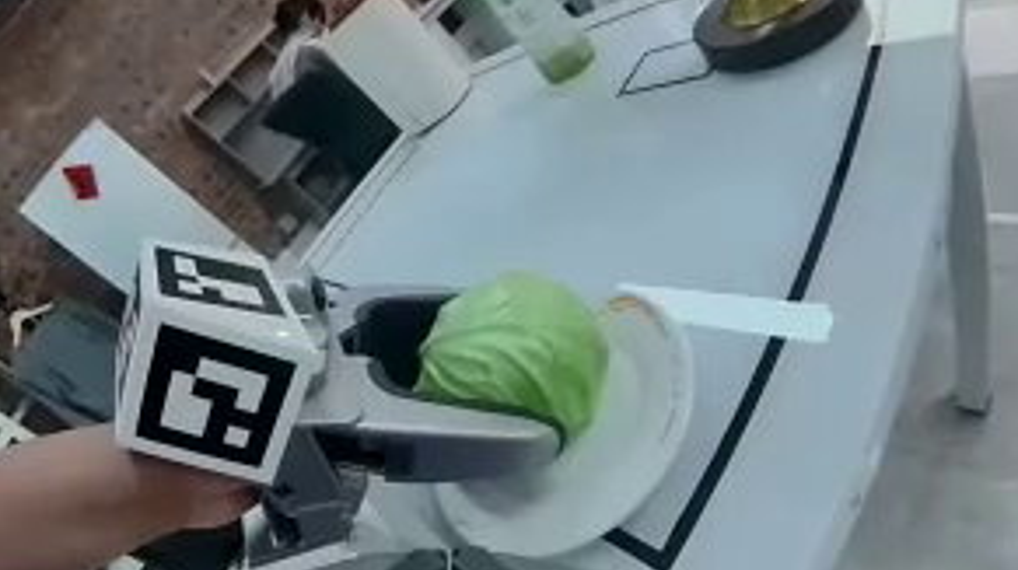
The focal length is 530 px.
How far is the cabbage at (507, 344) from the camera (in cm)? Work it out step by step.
True size ≈ 8.5 cm
Edge pixels: (434, 320), (607, 378)
Size in the image = √((607 − 434)² + (378 − 320)²) = 182 px
Depth = focal length × true size ÷ size in the image = 530 × 8.5 ÷ 182 = 24.8 cm
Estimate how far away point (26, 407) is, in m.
2.123
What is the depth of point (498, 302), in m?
0.242
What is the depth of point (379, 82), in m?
0.756
